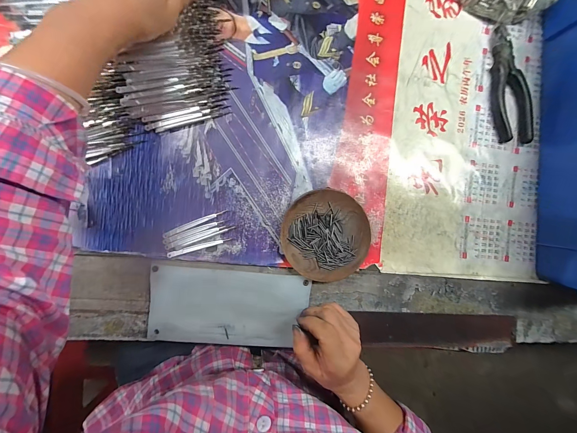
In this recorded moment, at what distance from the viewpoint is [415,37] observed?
34.8 centimetres

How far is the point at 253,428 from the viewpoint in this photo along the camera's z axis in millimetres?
251

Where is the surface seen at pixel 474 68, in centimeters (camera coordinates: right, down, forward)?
(26.9, -21.3, 36.1)

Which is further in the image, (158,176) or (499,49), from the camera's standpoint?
(499,49)

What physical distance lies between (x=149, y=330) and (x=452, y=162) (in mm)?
466

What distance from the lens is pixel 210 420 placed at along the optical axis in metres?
0.229

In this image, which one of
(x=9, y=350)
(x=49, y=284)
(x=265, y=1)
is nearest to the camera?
(x=9, y=350)

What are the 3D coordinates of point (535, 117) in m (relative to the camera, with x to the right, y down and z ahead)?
(0.358, -0.143, 0.363)

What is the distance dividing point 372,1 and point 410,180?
24.7cm

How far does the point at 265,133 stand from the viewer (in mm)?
330

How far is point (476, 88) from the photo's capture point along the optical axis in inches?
14.25

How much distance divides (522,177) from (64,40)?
1.869 ft

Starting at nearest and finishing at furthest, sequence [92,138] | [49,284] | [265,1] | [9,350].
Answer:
[9,350] < [49,284] < [92,138] < [265,1]

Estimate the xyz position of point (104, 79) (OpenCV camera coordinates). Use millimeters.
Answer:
(-210, -156, 285)

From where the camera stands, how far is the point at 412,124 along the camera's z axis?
1.158 ft

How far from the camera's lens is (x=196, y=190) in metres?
0.322

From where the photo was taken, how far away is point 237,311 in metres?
0.324

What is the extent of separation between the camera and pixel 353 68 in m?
0.341

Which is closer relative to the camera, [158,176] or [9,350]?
[9,350]

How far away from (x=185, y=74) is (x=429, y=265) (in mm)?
410

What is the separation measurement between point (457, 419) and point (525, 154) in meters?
1.498

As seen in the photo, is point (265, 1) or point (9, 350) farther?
point (265, 1)

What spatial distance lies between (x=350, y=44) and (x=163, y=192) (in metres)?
0.316
